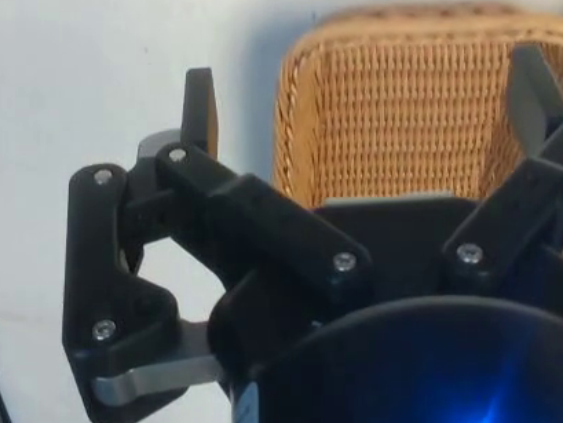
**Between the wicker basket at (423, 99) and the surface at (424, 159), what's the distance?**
About 56 millimeters

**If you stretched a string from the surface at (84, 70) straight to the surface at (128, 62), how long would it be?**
About 31 millimeters

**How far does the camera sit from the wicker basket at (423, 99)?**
About 588 millimeters

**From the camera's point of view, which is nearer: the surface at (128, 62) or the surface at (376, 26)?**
The surface at (376, 26)

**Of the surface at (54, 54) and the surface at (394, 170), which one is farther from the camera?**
The surface at (394, 170)

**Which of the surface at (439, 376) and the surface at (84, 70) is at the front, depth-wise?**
The surface at (439, 376)

